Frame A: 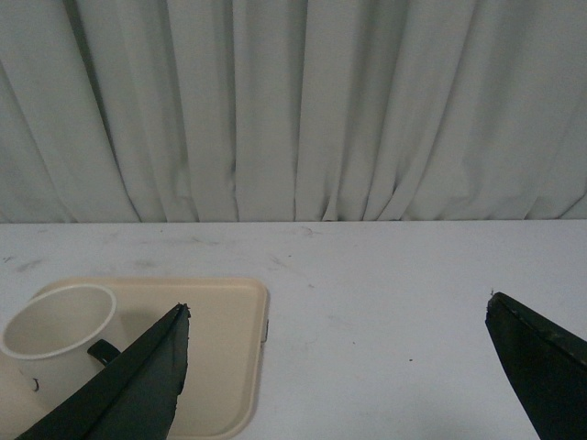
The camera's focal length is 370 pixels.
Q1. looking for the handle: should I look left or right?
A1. left

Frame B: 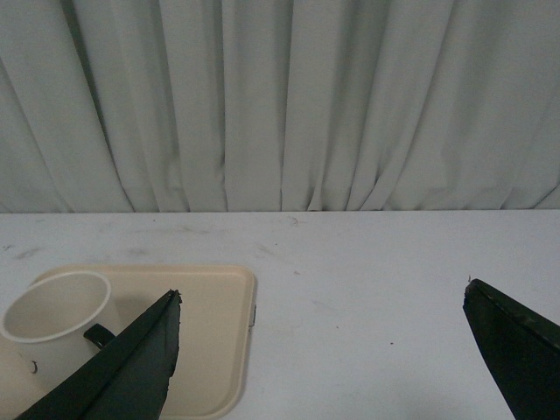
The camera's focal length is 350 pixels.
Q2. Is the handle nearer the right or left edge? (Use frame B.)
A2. left

